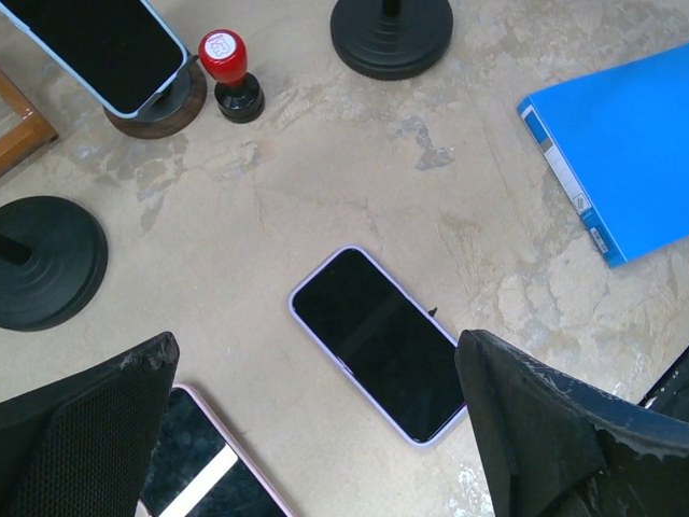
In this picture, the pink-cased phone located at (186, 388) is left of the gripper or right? left
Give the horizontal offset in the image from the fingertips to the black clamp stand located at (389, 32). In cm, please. 4.3 cm to the right
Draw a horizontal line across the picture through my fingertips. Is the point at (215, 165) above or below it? above
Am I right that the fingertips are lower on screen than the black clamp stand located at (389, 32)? yes
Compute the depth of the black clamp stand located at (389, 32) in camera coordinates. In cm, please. around 41.0 cm
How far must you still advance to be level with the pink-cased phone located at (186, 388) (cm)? around 7.9 cm
